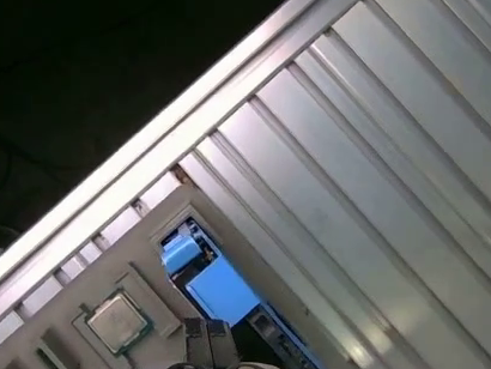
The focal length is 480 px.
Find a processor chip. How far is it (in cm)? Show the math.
Position in the image: (119, 322)
Edge pixels: (102, 304), (134, 342)
Apparent size = √((134 − 102)² + (342 − 304)²) = 50 px
Actual size ≈ 3.5 cm
Depth = focal length × actual size ÷ apparent size = 480 × 3.5 ÷ 50 = 33.6 cm
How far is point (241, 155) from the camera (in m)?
0.363
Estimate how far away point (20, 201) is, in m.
1.193
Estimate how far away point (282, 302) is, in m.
0.353
